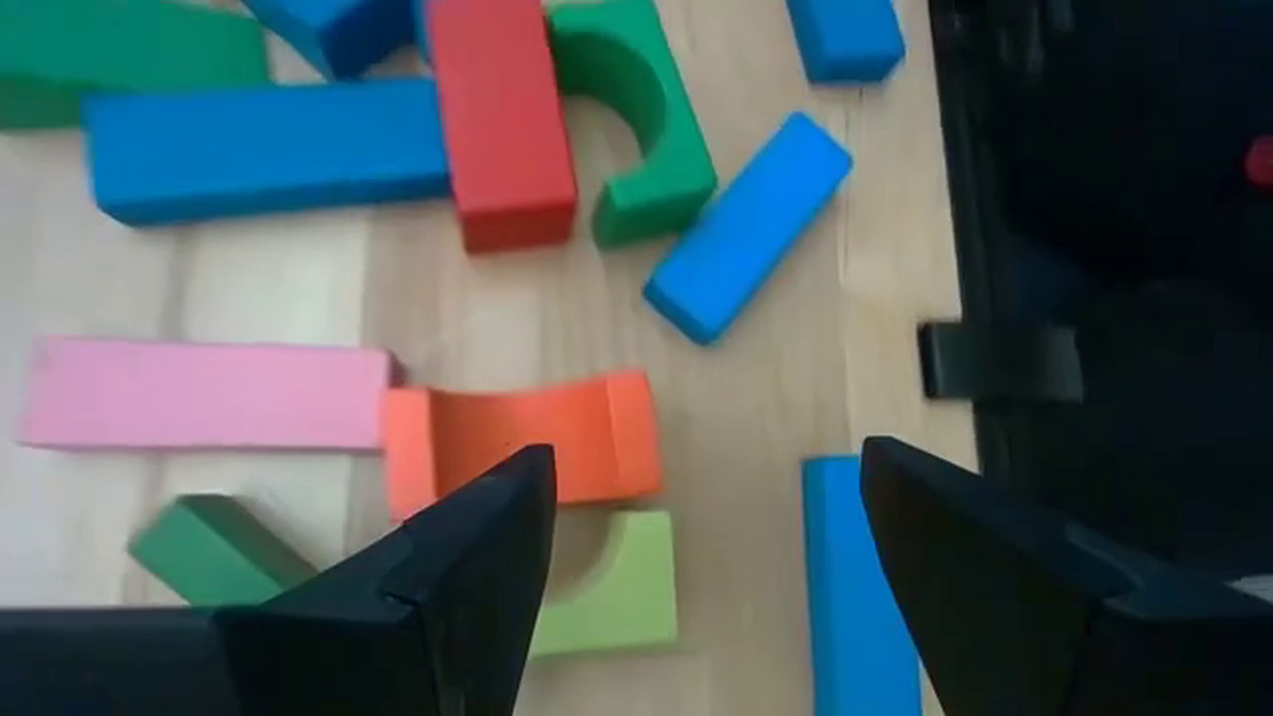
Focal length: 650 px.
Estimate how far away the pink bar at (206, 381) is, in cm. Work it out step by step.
Physical size ~ 2.3 cm
Edges: (205, 447), (208, 345)
Size in pixels = sqrt((208 - 205)**2 + (447 - 345)**2) = 102 px
Distance from the camera = focal length * physical size / size in pixels = 650 * 2.3 / 102 = 14.7 cm
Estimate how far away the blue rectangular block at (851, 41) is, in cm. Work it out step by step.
Physical size ~ 3.4 cm
Edges: (796, 41), (904, 41)
Size in pixels = 904 - 796 = 108 px
Distance from the camera = focal length * physical size / size in pixels = 650 * 3.4 / 108 = 20.5 cm
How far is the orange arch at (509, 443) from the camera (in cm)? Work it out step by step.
Physical size ~ 6.0 cm
Edges: (386, 455), (655, 430)
Size in pixels = sqrt((655 - 386)**2 + (455 - 430)**2) = 270 px
Distance from the camera = focal length * physical size / size in pixels = 650 * 6.0 / 270 = 14.4 cm
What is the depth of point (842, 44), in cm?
20.3
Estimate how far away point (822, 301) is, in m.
0.199
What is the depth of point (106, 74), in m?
0.154
